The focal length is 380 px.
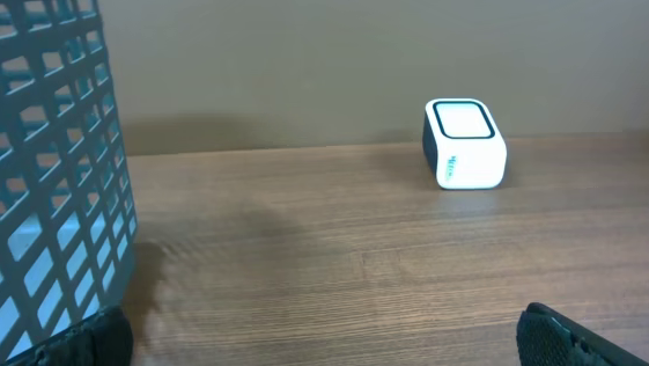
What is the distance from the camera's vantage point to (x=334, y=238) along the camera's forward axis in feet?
1.350

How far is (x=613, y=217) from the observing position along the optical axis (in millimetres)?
437

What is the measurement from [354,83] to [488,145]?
0.749 ft

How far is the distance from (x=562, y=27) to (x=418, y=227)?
1.387ft

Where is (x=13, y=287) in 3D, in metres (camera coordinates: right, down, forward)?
(-0.143, 0.048, 0.171)

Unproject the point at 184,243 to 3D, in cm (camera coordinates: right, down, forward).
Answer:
(-15.3, 6.6, 40.9)

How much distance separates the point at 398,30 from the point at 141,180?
43.6 cm

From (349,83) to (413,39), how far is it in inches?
4.54

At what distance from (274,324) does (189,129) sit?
40.1 centimetres

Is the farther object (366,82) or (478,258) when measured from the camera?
(366,82)

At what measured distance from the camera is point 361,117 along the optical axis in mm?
624

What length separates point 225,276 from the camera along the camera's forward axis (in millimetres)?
362

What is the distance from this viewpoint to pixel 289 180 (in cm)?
53.2

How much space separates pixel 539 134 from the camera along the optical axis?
663 mm

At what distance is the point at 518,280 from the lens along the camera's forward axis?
0.347 metres

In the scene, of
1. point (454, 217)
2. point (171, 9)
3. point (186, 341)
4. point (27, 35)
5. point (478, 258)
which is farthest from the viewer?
point (171, 9)

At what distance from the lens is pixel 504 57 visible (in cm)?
59.6

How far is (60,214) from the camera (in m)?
0.216

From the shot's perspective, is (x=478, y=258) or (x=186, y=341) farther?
(x=478, y=258)

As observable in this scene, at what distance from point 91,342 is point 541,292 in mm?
361

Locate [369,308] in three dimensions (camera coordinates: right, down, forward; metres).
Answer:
(0.039, 0.109, 0.322)

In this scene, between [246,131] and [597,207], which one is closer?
[597,207]

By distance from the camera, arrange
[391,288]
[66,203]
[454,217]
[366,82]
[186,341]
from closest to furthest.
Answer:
1. [66,203]
2. [186,341]
3. [391,288]
4. [454,217]
5. [366,82]
